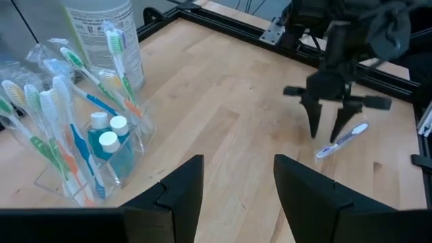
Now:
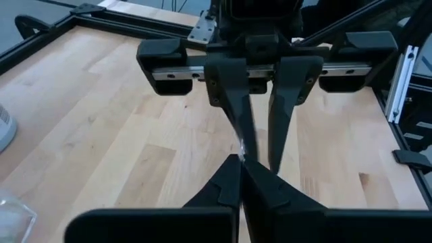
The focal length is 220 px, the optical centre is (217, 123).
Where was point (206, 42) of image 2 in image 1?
[273, 44]
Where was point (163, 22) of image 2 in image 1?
[242, 23]
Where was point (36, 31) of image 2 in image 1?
[153, 18]
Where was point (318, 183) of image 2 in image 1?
[338, 159]
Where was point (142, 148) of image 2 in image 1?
[218, 108]
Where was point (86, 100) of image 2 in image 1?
[184, 71]
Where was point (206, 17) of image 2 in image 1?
[277, 23]
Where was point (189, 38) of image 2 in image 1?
[260, 38]
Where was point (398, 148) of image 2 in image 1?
[418, 153]
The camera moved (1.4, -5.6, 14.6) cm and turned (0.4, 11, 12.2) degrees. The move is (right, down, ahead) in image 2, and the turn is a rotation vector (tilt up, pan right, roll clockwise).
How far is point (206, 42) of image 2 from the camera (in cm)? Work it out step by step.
Match in image 1: (273, 44)
Lens distortion: small
Corrected for the turn = (273, 44) rotated by (-0.4, -11, -12.2) degrees = (213, 42)
Parallax in x = 213 - 206 = 7 px, too small to triangulate
Estimated depth ≈ 50.3 cm
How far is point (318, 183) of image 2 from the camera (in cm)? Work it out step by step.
Match in image 1: (338, 159)
Lens distortion: small
Corrected for the turn = (338, 159) rotated by (-0.4, -11, -12.2) degrees = (292, 138)
Parallax in y = 138 - 183 = -45 px
Pixels from centre = 138 - 123 = 15 px
Depth = (focal length * move down - pixels from centre * move ahead) / parallax = (220 * (-5.6) - 15 * 14.6) / (-45) = (-1232 - 219) / (-45) = -1451 / (-45) = 32.2 cm
